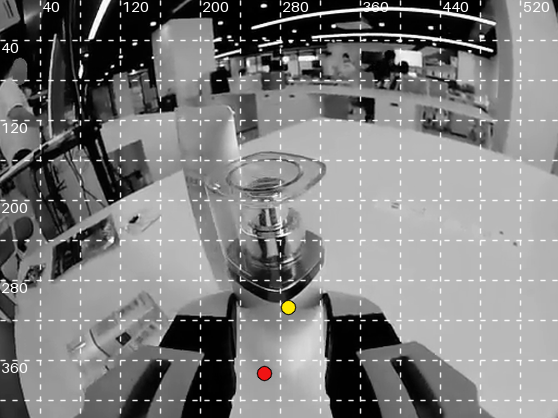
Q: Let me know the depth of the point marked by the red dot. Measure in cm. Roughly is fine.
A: 15 centimetres
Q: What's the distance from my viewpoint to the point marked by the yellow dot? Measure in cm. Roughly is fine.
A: 10 centimetres
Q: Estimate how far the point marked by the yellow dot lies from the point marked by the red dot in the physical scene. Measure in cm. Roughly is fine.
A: 11 centimetres
